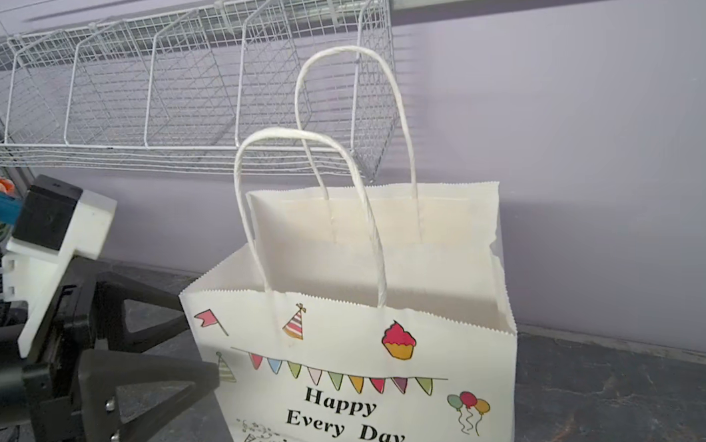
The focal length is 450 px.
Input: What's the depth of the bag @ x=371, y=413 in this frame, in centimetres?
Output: About 28.4 centimetres from the camera.
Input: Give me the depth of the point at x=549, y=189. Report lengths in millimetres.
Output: The depth is 463 millimetres.
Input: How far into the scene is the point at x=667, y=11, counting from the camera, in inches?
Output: I'd say 14.1 inches.
